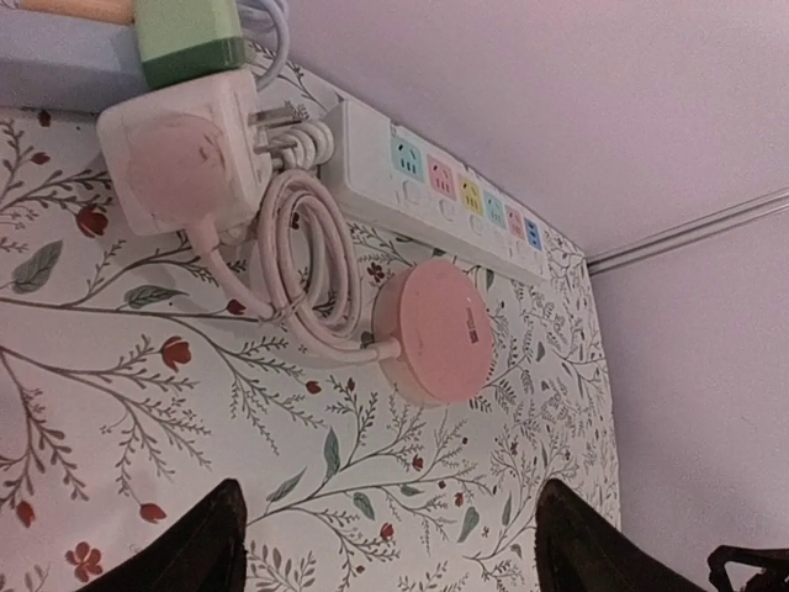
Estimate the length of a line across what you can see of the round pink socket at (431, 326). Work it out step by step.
Real size ≈ 9.3 cm
Edge pixels: (414, 267), (453, 402)
Apparent size = √((453 - 414)² + (402 - 267)²) = 141 px
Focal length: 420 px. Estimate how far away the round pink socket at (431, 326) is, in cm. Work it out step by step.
Distance = focal length × real size / apparent size = 420 × 9.3 / 141 = 27.7 cm
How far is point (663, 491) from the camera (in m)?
0.567
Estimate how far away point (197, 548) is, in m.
0.063
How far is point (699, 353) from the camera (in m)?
0.582
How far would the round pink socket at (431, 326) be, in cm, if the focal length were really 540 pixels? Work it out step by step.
Distance = focal length × real size / apparent size = 540 × 9.3 / 141 = 35.6 cm
